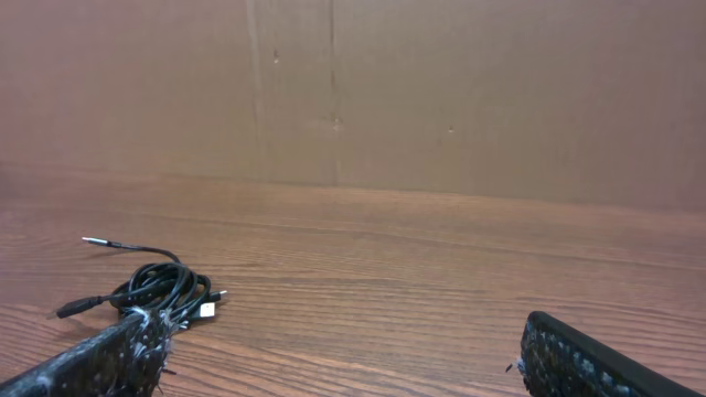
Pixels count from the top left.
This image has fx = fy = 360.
Query: How far away does the spot at pixel x=564, y=251 sit from the point where this was shot (m)? Use a full sentence.
Result: In camera coordinates, the spot at pixel x=564, y=251 has a depth of 0.449 m.
Query: Depth to the spot at pixel x=674, y=315, please. Answer in m. Use a full sentence.
Result: The range from the camera to the spot at pixel x=674, y=315 is 0.347 m.
Query: What is the depth value of the spot at pixel x=393, y=184 (m)? Use a full sentence.
Result: The camera is separated from the spot at pixel x=393, y=184 by 0.635 m.
Query: Taking depth into account, what's the distance between the spot at pixel x=674, y=315 and the spot at pixel x=530, y=151 (m)? Use a full sentence.
Result: The direct distance between the spot at pixel x=674, y=315 and the spot at pixel x=530, y=151 works out to 0.289 m.
Query: Measure how much further back the spot at pixel x=52, y=168 is relative to the spot at pixel x=530, y=151. Answer in m. Use a full sentence.
Result: Subtracting the depth of the spot at pixel x=530, y=151 from that of the spot at pixel x=52, y=168 gives 0.227 m.
Query: Estimate depth: the spot at pixel x=635, y=130. Answer in m. Use a full sentence.
Result: From where the picture was taken, the spot at pixel x=635, y=130 is about 0.520 m away.
Query: How long would a straight line from the spot at pixel x=52, y=168 to the spot at pixel x=635, y=130 be (m)? Use a full sentence.
Result: The Euclidean distance from the spot at pixel x=52, y=168 to the spot at pixel x=635, y=130 measures 1.117 m.
